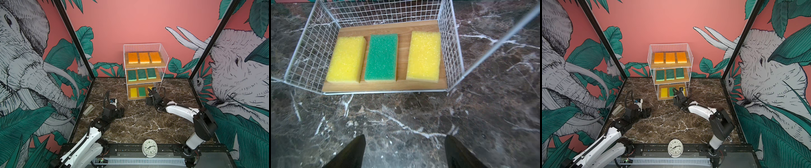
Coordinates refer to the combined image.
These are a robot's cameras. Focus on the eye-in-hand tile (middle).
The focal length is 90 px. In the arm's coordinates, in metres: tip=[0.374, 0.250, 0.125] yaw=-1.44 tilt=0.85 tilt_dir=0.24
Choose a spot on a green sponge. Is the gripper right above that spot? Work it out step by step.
Green sponge: at (381, 57)
Spot straight below the gripper: (409, 133)
Offset right in the image ≈ -0.058 m
Offset up in the image ≈ 0.150 m
Image right, in the arm's axes = (cos(yaw), sin(yaw)) = (cos(-1.44), sin(-1.44)) = (0.130, -0.991)
Image up, in the arm's axes = (-sin(yaw), cos(yaw)) = (0.991, 0.130)
Move = offset right · image right + offset up · image up = -0.058 · (0.130, -0.991) + 0.150 · (0.991, 0.130) = (0.141, 0.077) m
Target = tip + move = (0.374, 0.250) + (0.141, 0.077) = (0.515, 0.327) m
Distance to move = √(0.141² + 0.077²) = 0.161 m
Lined up (within 0.02 m)? 0.161 ≥ 0.02, so no
